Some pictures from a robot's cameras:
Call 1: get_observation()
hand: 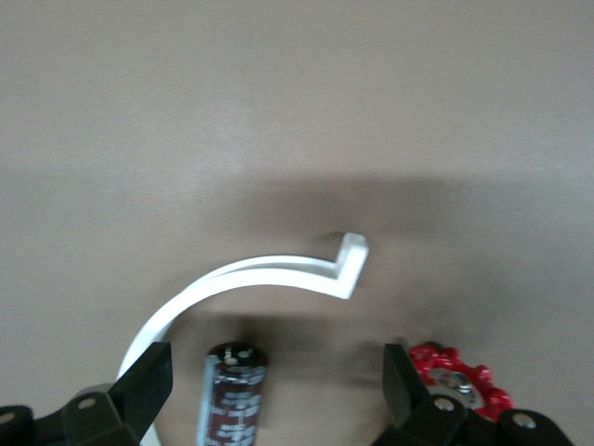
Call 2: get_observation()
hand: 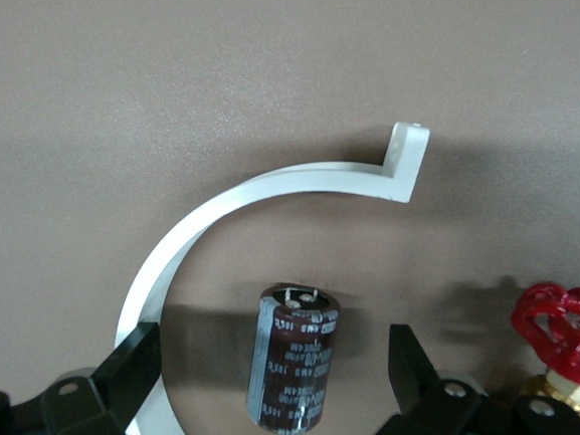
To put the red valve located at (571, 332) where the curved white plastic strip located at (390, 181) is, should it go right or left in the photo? left
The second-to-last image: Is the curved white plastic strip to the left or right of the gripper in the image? right
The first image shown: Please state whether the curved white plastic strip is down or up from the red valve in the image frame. up
